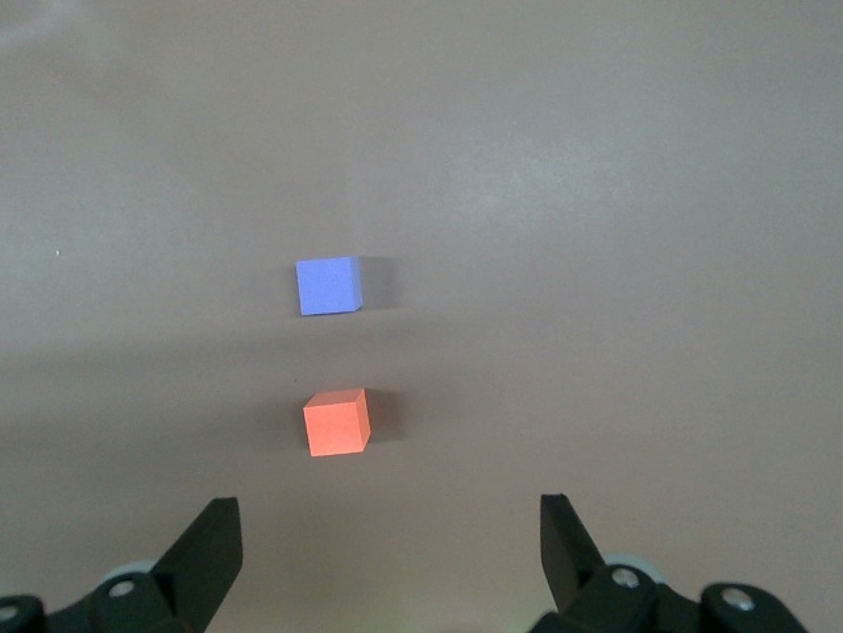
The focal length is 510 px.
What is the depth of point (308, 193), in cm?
60.2
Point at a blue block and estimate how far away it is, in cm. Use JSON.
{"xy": [329, 282], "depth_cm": 55.6}
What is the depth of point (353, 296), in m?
0.56
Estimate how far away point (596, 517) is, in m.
0.65
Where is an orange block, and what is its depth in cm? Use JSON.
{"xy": [335, 414], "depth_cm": 58.7}
